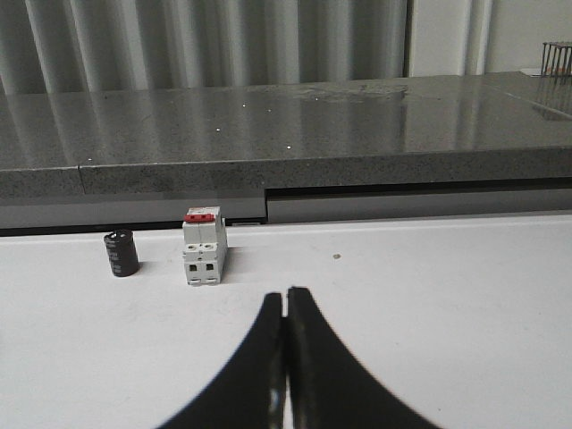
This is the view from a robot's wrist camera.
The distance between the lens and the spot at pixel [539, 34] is 1.08 meters.
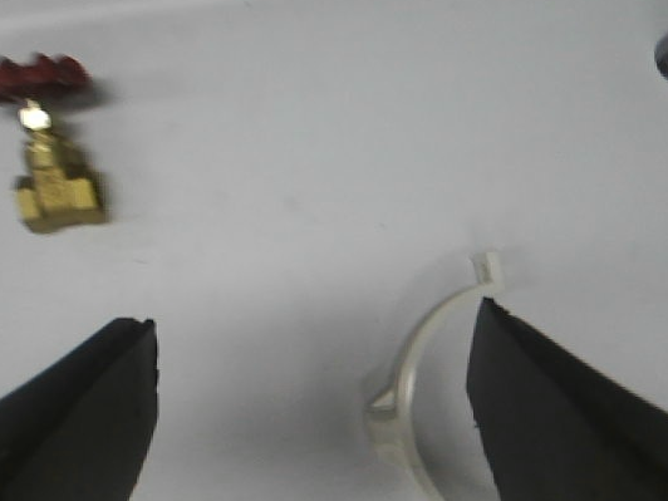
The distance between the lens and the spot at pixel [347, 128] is 0.31 meters.
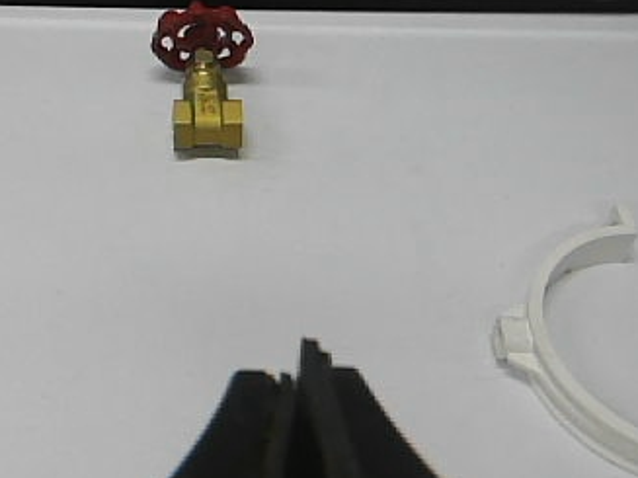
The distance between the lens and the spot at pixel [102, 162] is 0.46 meters.
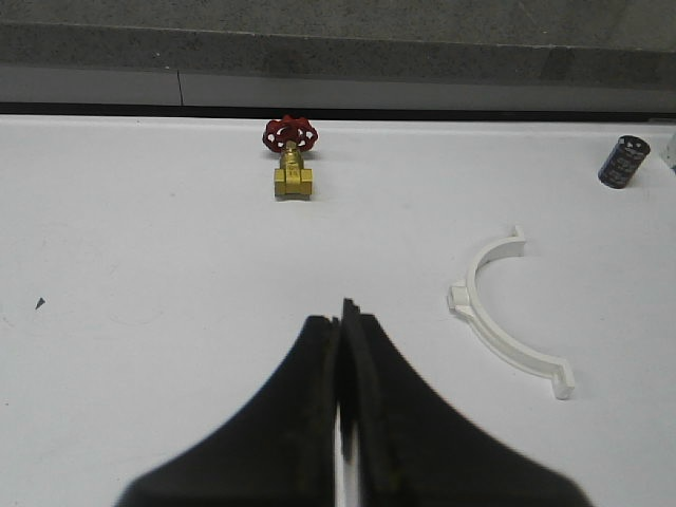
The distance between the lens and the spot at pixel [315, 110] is 0.56 meters.
